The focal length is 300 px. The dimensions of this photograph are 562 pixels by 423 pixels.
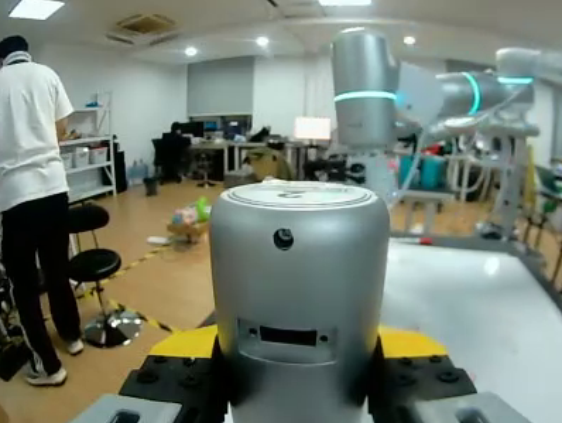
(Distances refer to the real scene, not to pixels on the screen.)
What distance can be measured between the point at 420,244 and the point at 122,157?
5.16 metres

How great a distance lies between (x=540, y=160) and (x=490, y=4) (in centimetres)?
276.1

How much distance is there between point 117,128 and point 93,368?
14.837ft

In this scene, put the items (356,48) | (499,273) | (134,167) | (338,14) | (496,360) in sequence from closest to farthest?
(496,360) → (356,48) → (499,273) → (338,14) → (134,167)

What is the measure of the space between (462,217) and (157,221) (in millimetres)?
3852

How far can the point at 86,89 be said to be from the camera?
3804mm

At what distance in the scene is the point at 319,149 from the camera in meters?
4.86

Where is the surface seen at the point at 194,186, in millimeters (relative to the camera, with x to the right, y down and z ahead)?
(-1550, -442, 5168)

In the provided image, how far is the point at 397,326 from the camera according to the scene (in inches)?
16.08

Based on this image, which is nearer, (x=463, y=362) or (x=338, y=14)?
(x=463, y=362)

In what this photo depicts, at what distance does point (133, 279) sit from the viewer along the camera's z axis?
6.682ft

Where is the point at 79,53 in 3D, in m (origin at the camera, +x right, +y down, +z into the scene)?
(-3.271, -2.443, 3.468)

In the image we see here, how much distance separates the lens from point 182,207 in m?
3.92

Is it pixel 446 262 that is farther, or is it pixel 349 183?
pixel 446 262

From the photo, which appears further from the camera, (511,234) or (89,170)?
(89,170)

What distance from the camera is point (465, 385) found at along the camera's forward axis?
0.06 meters

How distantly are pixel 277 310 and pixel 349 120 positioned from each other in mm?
408

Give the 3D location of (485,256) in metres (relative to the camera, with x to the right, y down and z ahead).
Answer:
(0.513, 0.121, 0.625)

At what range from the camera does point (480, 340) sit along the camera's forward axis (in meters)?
0.34

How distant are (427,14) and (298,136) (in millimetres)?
2812

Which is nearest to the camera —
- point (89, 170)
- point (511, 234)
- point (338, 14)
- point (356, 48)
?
point (356, 48)

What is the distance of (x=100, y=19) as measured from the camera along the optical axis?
9.074 ft

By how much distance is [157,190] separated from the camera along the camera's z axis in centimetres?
481.4
